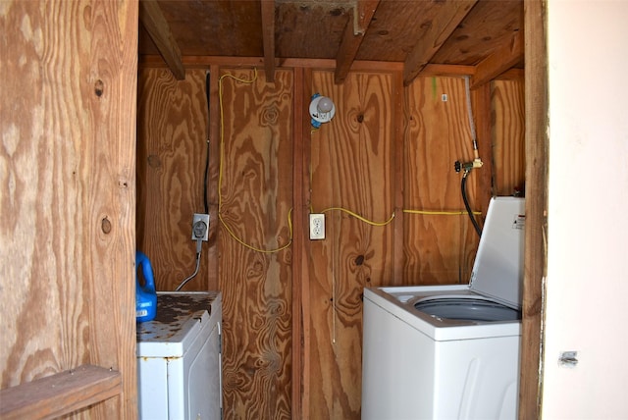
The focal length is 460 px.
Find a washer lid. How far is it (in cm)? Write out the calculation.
Pixel: (501, 252)
Opposite edges: (497, 299), (506, 197)
Span in pixels = √((506 - 497)² + (299 - 197)²) = 102 px
Real span ≈ 45.5 cm
Depth = focal length × real span / span in pixels = 460 × 45.5 / 102 = 205.2 cm
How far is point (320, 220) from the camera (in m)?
2.403
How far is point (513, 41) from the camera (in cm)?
219.3
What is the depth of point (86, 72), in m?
1.129
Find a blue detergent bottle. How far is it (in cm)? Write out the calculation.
Pixel: (144, 289)
Opposite edges: (141, 252), (146, 320)
Span in pixels = √((146 - 141)² + (320 - 252)²) = 68 px
Real span ≈ 24.3 cm
Depth = focal length × real span / span in pixels = 460 × 24.3 / 68 = 164.4 cm
